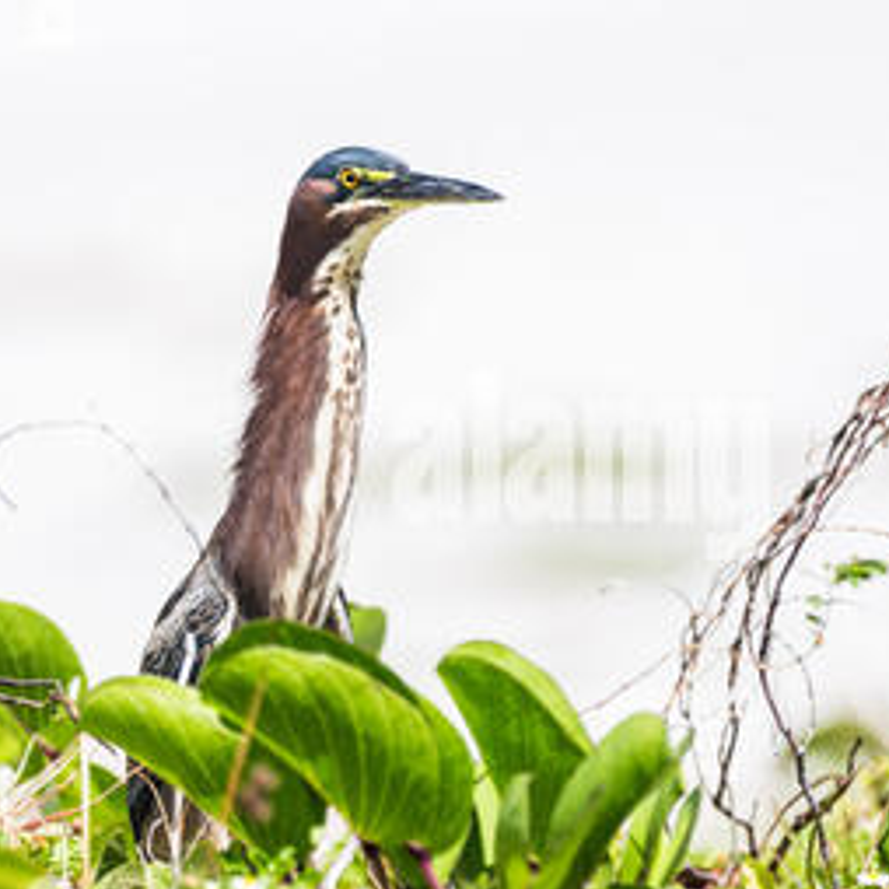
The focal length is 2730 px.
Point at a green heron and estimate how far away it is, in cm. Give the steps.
Location: (288, 449)
Opposite edges: (155, 855), (379, 155)
Size in pixels = √((379 − 155)² + (855 − 155)²) = 735 px
Real size ≈ 35.7 cm
Depth = focal length × real size / size in pixels = 2730 × 35.7 / 735 = 132.6 cm
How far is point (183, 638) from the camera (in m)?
1.34
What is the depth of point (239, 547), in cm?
130.7
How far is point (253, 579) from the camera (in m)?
1.32
